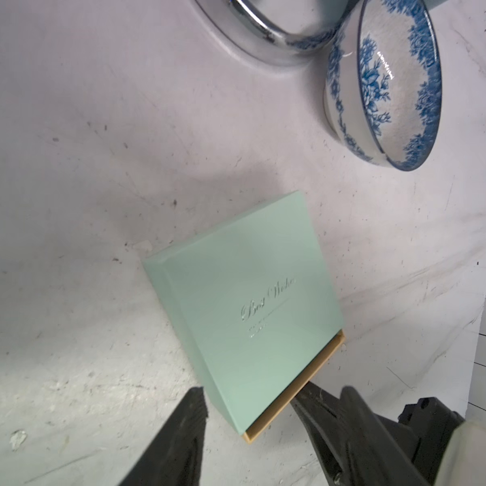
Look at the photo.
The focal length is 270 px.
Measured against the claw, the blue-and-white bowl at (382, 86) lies right.
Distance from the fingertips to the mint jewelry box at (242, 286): 5 centimeters.
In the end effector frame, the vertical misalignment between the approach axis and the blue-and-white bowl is 9 centimeters up.
